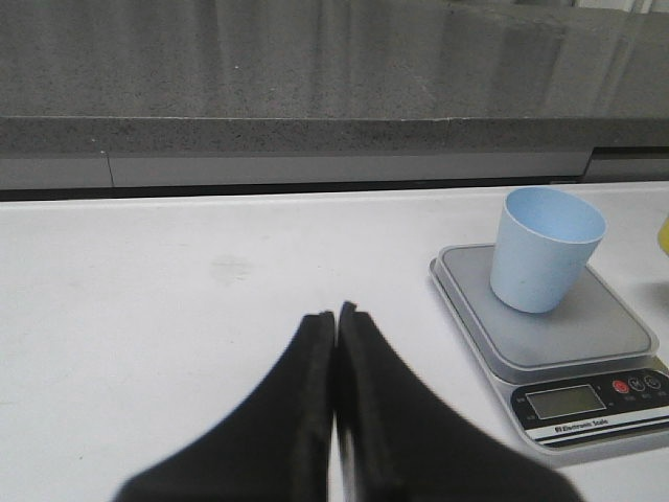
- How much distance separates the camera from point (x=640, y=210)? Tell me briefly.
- Somewhere near 63.8 cm.
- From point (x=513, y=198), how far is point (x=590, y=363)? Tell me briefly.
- It comes to 13.4 cm.
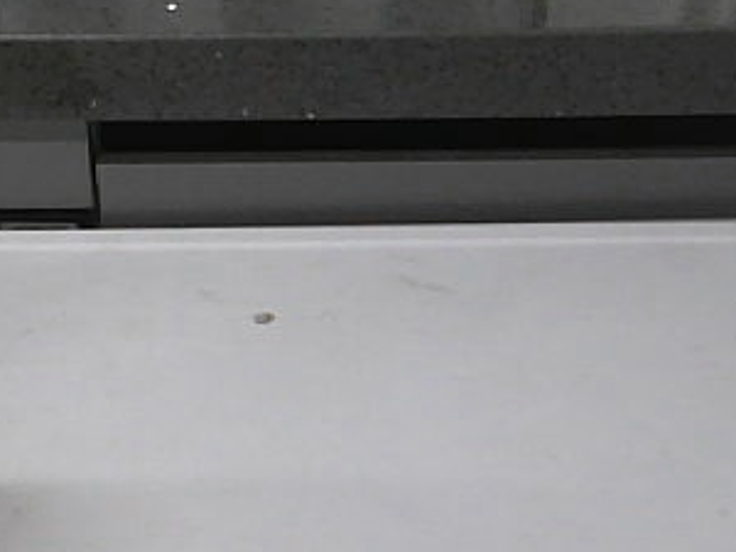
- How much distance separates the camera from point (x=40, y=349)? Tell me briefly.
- Somewhere near 48.2 cm.
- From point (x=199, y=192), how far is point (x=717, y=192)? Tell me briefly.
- It comes to 25.1 cm.
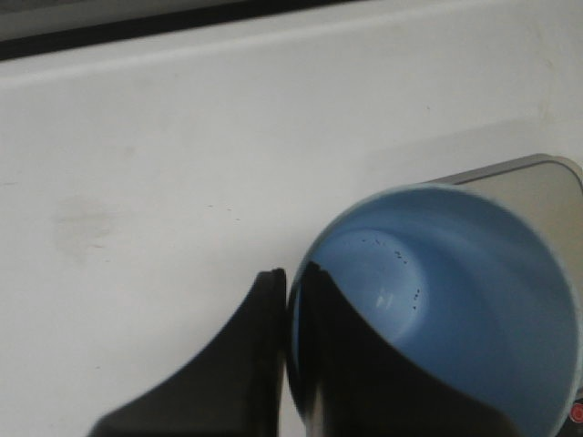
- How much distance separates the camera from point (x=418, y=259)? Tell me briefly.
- Somewhere near 18.3 cm.
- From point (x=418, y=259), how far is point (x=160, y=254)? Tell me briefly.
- It comes to 18.3 cm.
